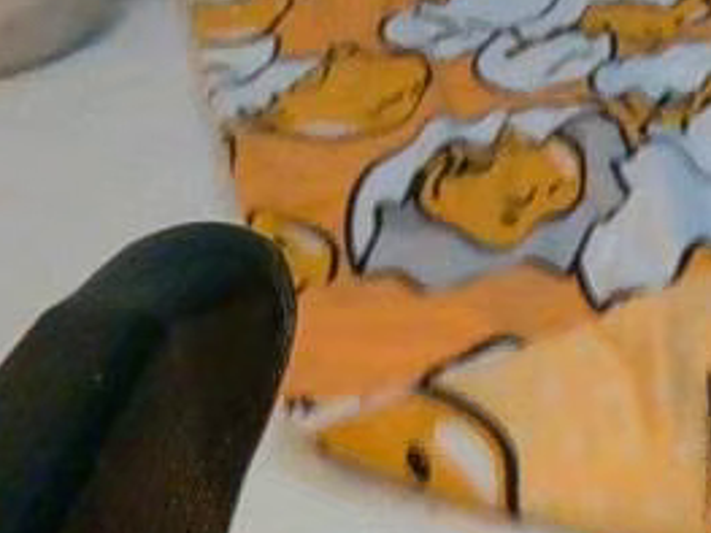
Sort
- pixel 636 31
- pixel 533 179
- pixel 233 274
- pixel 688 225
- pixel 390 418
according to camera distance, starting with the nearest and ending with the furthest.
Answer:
pixel 233 274 < pixel 390 418 < pixel 688 225 < pixel 533 179 < pixel 636 31

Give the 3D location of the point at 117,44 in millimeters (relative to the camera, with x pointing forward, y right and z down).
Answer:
(1033, -212, -202)

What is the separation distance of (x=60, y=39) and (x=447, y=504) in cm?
71.6

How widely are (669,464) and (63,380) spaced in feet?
1.21

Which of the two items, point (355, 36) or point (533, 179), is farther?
point (355, 36)

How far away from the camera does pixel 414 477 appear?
46.0 cm

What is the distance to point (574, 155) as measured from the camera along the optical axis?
650 millimetres

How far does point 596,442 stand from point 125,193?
442 mm

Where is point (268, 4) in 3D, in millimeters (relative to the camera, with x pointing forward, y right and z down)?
(1012, -77, -238)

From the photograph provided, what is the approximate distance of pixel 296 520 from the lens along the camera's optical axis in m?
0.47

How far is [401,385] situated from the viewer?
0.49 meters

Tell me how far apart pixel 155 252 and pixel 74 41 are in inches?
39.58

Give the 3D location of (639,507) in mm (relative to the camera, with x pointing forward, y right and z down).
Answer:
(407, 106, 90)

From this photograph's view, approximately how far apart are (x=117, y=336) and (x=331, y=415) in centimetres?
42.5

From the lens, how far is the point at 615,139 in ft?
2.15

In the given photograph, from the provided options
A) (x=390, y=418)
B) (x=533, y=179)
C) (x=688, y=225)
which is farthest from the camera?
(x=533, y=179)

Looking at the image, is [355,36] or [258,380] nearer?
[258,380]

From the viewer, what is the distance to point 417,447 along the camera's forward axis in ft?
1.52

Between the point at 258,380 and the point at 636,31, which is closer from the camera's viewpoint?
the point at 258,380

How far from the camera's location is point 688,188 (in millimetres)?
590

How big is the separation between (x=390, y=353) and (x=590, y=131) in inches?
9.05

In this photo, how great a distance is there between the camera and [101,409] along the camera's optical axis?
2.85 inches

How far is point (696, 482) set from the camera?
401 millimetres
